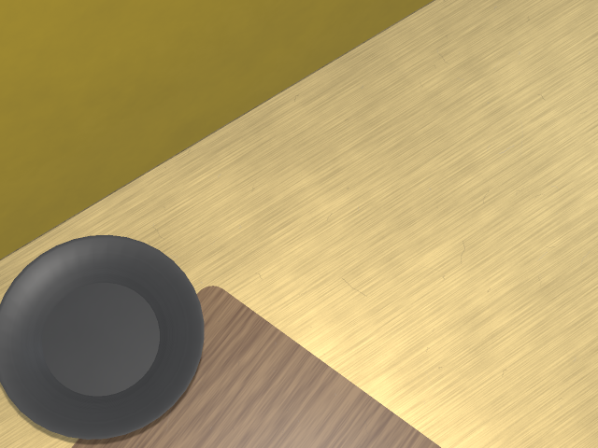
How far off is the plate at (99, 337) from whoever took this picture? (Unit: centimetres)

89.5 cm.

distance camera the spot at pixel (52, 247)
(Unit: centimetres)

90.7 cm.

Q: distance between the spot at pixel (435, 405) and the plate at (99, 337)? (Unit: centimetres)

26.1 cm.

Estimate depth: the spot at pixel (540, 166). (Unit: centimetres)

95.4 cm.

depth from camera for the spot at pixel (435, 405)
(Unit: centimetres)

88.3 cm.

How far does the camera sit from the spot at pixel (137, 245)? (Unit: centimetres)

90.8 cm.

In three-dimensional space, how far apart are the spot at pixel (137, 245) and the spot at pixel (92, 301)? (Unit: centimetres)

5.6 cm.

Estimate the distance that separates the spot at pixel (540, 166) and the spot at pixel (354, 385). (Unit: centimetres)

23.9 cm.

